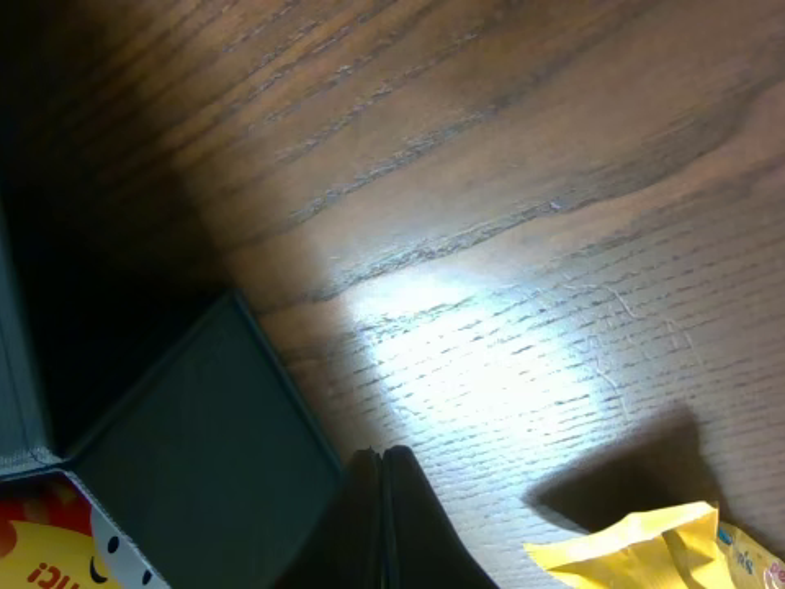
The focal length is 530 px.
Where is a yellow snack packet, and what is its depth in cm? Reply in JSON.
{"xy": [664, 550], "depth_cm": 16.5}
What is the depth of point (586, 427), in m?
0.176
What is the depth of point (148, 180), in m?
0.165
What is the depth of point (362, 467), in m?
0.084
